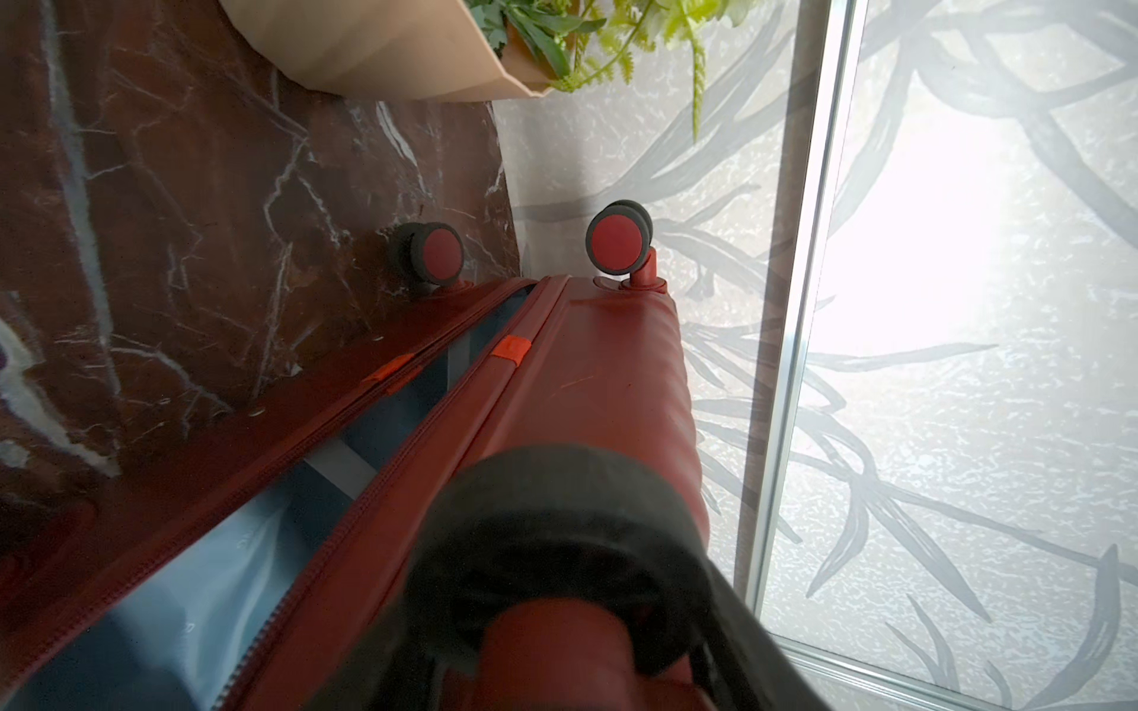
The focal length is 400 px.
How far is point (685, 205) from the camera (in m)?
0.511
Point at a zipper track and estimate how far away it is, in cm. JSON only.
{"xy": [251, 662], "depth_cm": 10.1}
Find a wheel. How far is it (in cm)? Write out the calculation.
Location: (428, 245)
Endpoints: (396, 255), (464, 253)
Size in the image = √((464 - 396)² + (255 - 253)²) = 68 px
Actual size ≈ 6.6 cm
Distance from the camera = focal length × actual size / size in the image = 400 × 6.6 / 68 = 38.8 cm
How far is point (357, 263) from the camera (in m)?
0.354
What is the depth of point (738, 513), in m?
0.717
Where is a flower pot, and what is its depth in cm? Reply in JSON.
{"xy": [389, 50], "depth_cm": 22.5}
